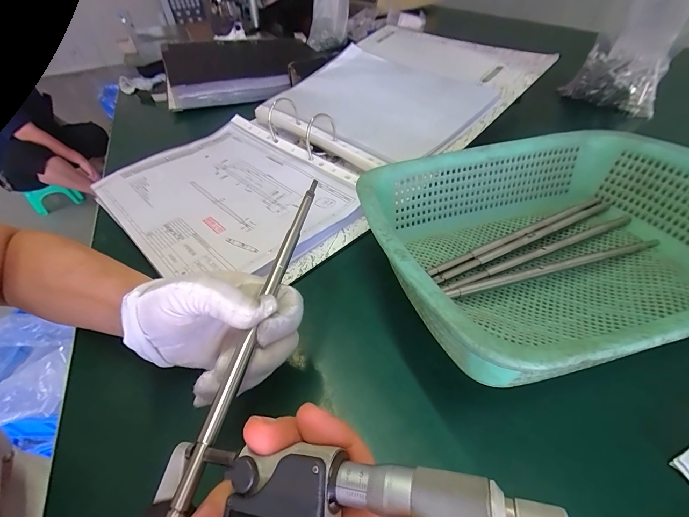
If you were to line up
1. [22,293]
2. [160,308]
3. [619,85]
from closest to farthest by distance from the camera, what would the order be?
[160,308] < [22,293] < [619,85]

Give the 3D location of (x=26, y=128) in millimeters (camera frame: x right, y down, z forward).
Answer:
(-1237, -507, 1269)

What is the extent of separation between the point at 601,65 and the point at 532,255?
44.7cm

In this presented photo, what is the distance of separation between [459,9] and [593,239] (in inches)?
43.62

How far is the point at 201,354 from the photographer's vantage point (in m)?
0.23

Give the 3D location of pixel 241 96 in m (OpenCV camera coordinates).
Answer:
(-0.202, -0.318, 0.640)

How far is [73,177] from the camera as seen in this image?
1.40 m

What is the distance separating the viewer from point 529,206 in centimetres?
36.2

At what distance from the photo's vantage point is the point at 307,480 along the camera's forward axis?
116 mm

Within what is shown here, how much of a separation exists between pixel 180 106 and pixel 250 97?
0.434 feet

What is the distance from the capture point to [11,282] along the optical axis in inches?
10.31

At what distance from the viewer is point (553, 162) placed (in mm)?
342

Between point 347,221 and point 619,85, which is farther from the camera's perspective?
point 619,85

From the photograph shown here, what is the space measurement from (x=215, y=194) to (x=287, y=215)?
3.93 inches

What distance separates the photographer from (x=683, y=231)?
0.29 meters

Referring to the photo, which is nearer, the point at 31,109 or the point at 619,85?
the point at 619,85

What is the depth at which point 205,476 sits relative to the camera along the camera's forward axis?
14.5cm

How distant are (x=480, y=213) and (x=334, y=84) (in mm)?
360

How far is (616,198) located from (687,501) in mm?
268

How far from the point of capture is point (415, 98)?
0.49m

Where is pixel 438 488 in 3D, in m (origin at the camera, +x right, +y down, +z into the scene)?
(0.031, 0.076, 0.108)

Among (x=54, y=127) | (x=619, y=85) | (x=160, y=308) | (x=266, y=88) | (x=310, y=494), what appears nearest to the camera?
(x=310, y=494)
